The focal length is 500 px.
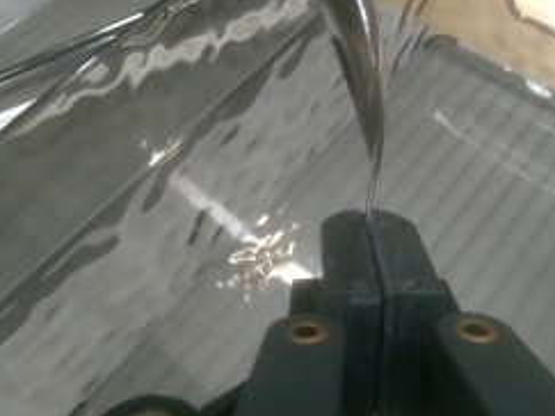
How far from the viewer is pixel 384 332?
0.251 ft

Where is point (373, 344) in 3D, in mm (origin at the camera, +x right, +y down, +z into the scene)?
(15, 22, 77)

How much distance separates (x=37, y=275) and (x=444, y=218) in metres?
0.155

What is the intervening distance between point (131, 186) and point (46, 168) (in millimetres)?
55

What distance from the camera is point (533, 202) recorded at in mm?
208

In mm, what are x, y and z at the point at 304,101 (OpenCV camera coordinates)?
(11, -42, 199)

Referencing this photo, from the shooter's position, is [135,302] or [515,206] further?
[515,206]

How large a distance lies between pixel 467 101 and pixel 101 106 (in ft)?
0.541

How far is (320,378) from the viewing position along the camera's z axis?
6.0 cm

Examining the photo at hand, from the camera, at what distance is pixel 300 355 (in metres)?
0.065

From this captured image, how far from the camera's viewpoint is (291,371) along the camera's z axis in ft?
0.202

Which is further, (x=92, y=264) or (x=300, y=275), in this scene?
(x=300, y=275)

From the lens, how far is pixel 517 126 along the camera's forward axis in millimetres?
227

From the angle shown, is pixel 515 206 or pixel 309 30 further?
pixel 515 206

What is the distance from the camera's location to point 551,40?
0.712 feet

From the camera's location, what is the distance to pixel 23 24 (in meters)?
0.306

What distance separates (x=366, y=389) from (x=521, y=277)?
0.472 feet
